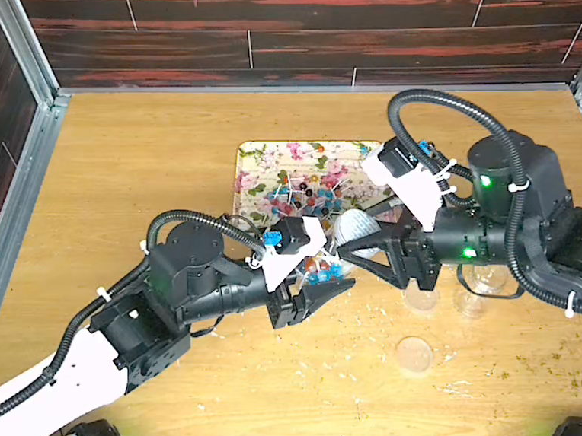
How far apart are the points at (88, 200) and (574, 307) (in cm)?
84.3
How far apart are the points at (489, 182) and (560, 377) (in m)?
0.555
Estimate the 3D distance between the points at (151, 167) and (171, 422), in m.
0.470
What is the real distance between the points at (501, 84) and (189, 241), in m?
0.908
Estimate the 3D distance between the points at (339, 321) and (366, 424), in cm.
15.4
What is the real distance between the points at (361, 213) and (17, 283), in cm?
65.3
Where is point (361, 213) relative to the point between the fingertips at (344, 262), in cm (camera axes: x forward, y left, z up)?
-4.2, -1.4, 6.4
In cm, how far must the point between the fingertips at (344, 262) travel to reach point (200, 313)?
18.0
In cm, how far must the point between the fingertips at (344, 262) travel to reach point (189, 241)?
20.7
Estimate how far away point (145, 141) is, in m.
1.137
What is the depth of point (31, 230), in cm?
101.5
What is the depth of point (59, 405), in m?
0.483
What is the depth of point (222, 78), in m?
1.233
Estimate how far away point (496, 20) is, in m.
1.101
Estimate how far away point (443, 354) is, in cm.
86.7
